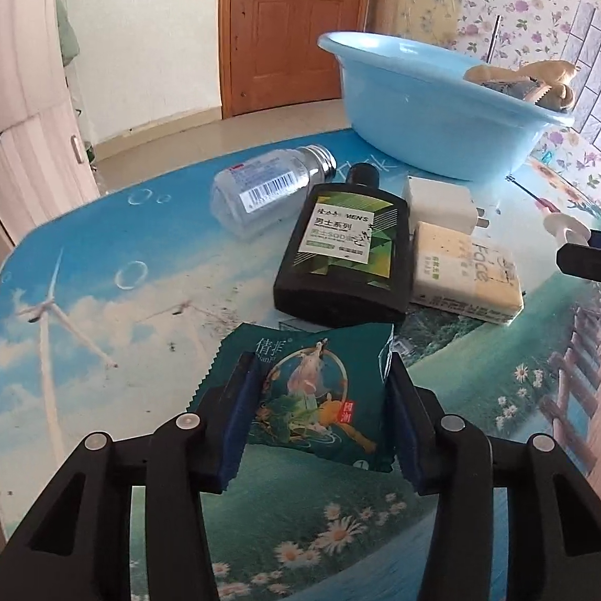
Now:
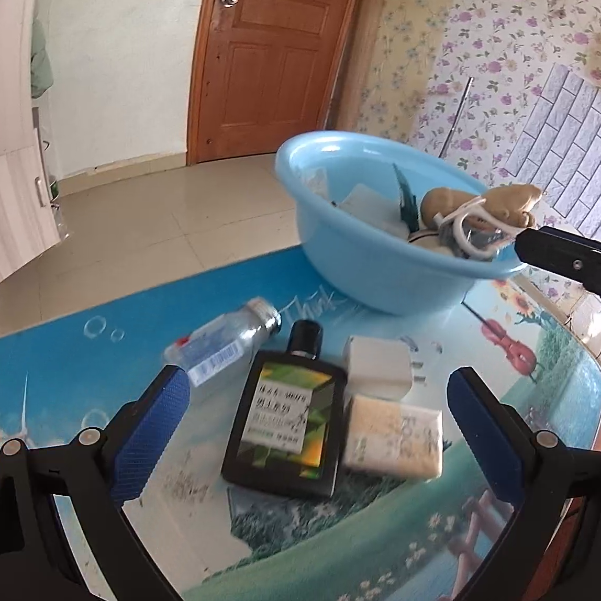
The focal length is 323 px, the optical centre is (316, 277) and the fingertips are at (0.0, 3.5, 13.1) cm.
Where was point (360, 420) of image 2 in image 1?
[429, 241]
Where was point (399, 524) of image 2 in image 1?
[482, 372]
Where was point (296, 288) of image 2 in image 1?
[348, 156]
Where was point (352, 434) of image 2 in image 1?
[422, 253]
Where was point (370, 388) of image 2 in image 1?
[435, 219]
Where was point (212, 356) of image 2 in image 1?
[266, 183]
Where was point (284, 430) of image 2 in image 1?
[346, 244]
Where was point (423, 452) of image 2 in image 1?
[501, 278]
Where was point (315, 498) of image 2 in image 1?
[387, 315]
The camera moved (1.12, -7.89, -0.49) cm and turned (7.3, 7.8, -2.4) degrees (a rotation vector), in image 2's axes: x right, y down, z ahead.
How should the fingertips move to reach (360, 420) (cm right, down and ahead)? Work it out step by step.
Match in image 1: (429, 241)
Lens distortion: too large to triangulate
Depth ≈ 17.3 cm
Right of the camera ≈ 2.5 cm
Down from the camera ≈ 8.2 cm
Offset = (right, down, depth) - fingertips = (2.5, 8.2, 17.3) - (0.0, 3.5, 13.1) = (2.5, 4.7, 4.2) cm
If I closed now, would that point be between the fingertips? no
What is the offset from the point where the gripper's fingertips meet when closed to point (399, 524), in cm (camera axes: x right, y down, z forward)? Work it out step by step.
Match in image 1: (482, 372)
Lens distortion: too large to triangulate
Depth ≈ 14.4 cm
Right of the camera ≈ 4.8 cm
Down from the camera ≈ 14.5 cm
Offset = (right, down, depth) - fingertips = (4.8, 14.5, 14.4) - (0.0, 3.5, 13.1) = (4.8, 11.0, 1.3) cm
If I closed now, would that point be between the fingertips? no
